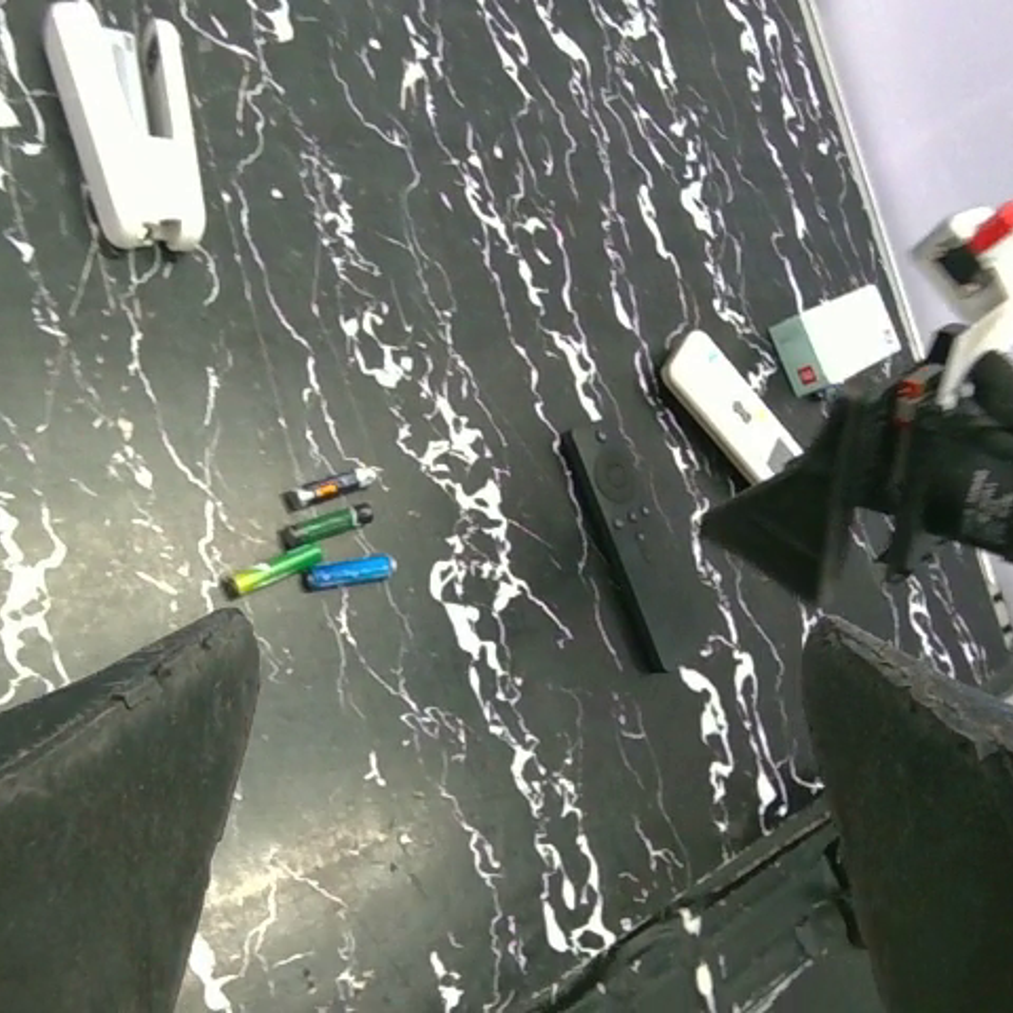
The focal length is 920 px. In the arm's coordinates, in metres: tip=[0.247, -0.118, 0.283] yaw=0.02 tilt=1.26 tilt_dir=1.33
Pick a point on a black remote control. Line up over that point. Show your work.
Black remote control: pixel (653, 564)
Spot straight below the gripper: (107, 718)
Error right in the picture ≈ 0.292 m
Error up in the picture ≈ 0.103 m
Picture right, in the arm's axes = (cos(yaw), sin(yaw)) = (cos(0.02), sin(0.02)) = (1.000, 0.020)
Picture up, in the arm's axes = (-sin(yaw), cos(yaw)) = (-0.020, 1.000)
Move = error right × picture right + error up × picture up = 0.292 × (1.000, 0.020) + 0.103 × (-0.020, 1.000) = (0.290, 0.109) m
Goal = tip + move = (0.247, -0.118) + (0.290, 0.109) = (0.537, -0.009) m
Distance to move = √(0.290² + 0.109²) = 0.310 m
Lined up already (within 0.02 m)? 0.310 ≥ 0.02, so no
